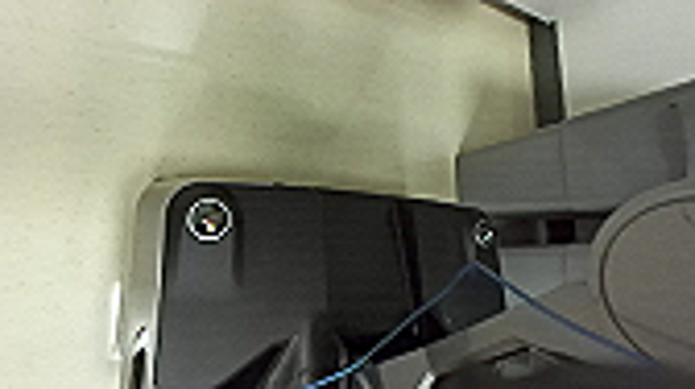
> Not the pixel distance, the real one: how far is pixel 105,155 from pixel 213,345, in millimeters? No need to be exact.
438
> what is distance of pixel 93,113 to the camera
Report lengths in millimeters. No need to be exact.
687
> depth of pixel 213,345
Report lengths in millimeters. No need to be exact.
467
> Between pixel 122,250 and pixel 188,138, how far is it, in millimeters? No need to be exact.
246
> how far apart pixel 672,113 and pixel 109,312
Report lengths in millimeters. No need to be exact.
1113
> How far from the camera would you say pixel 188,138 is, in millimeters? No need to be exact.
765
